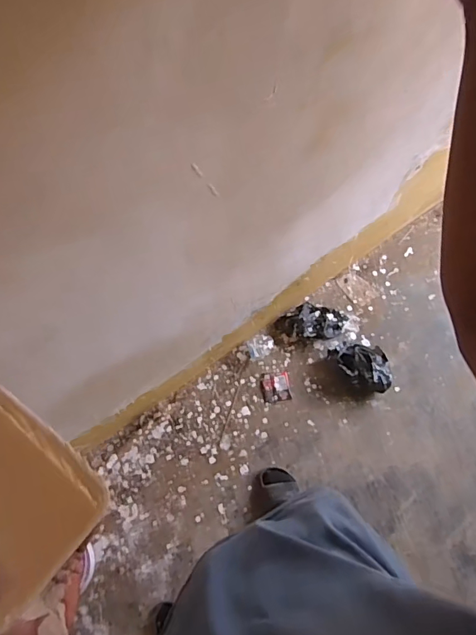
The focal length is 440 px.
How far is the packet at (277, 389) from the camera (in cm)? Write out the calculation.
Endpoints: (273, 373), (277, 403)
Real span ~ 9.8 cm
Span in the image = sqrt((277 - 273)**2 + (403 - 373)**2) = 30 px
Depth = focal length * real span / span in the image = 440 * 9.8 / 30 = 143.7 cm
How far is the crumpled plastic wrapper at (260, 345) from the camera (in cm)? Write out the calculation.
Endpoints: (245, 347), (275, 347)
Real span ~ 9.7 cm
Span in the image = 275 - 245 = 30 px
Depth = focal length * real span / span in the image = 440 * 9.7 / 30 = 142.3 cm
